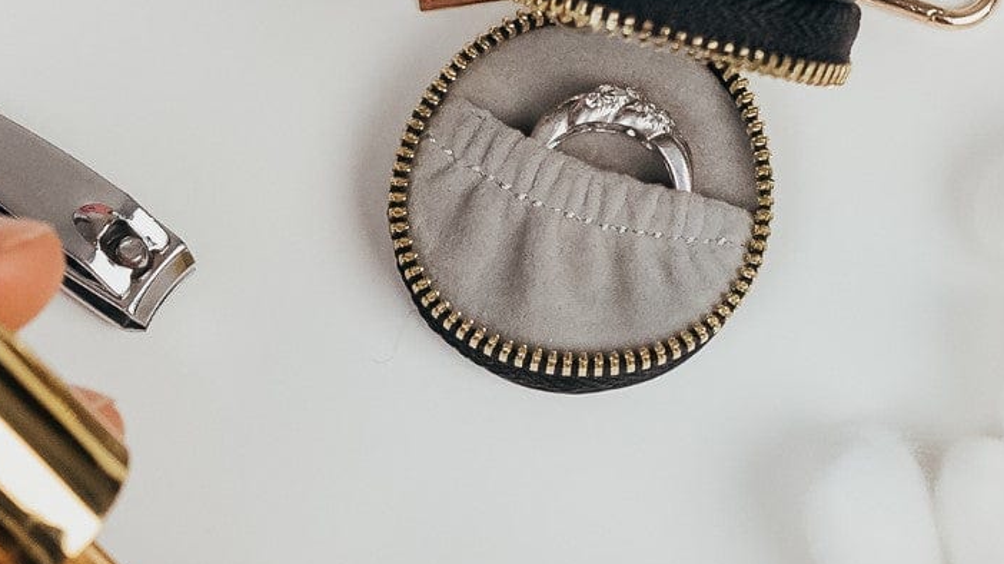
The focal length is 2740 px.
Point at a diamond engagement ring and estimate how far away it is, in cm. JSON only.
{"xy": [627, 123], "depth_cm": 34.9}
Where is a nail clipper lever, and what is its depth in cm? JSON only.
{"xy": [32, 189], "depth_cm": 34.8}
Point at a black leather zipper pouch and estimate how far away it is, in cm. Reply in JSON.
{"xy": [605, 136], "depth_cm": 35.0}
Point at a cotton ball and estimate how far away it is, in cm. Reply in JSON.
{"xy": [877, 544], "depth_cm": 33.7}
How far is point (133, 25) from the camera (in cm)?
36.0
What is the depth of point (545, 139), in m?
0.348
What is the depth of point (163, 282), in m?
0.347
